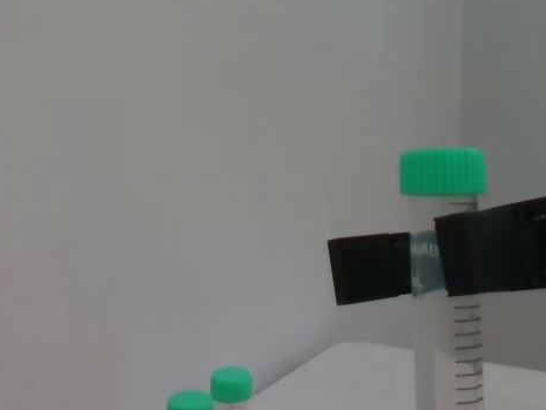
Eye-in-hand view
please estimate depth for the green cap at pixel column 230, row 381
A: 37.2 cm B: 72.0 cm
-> A: 37.2 cm
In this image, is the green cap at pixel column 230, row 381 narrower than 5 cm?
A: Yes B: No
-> A: Yes
